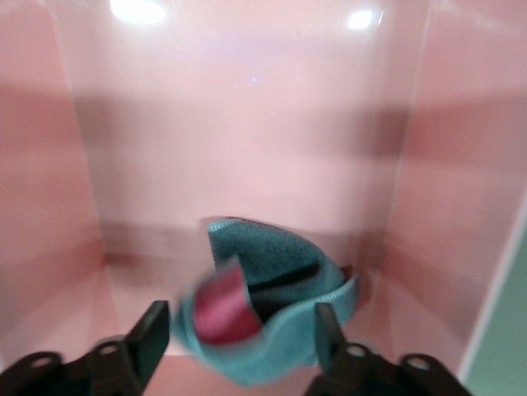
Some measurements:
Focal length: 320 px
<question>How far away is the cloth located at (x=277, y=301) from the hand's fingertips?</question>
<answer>5.0 centimeters</answer>
